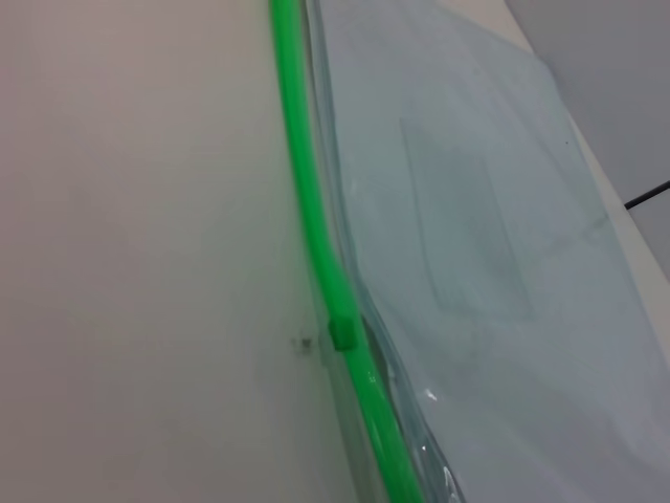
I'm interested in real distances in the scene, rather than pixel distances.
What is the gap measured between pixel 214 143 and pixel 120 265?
2.64 inches

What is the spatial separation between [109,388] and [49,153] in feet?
0.254

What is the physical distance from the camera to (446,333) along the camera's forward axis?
0.901ft

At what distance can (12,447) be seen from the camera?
0.531 ft

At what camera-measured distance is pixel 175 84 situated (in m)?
0.245

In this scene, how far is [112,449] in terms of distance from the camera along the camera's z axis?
17.6 cm

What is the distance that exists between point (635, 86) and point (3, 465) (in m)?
0.422

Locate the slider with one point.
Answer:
[343,333]

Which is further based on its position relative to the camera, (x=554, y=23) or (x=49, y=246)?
(x=554, y=23)

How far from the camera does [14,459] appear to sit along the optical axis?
16.1 centimetres

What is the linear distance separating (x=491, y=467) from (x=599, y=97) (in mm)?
298

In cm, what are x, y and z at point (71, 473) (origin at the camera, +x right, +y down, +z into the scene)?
(-7.1, 5.8, 16.8)

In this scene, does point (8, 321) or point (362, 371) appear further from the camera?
point (362, 371)

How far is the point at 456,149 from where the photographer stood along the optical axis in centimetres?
34.5

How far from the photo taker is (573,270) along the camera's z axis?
365 mm

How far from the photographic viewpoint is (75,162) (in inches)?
8.11

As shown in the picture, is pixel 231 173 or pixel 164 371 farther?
pixel 231 173

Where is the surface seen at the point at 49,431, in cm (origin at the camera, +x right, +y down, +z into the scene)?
(-7.7, 4.7, 16.9)
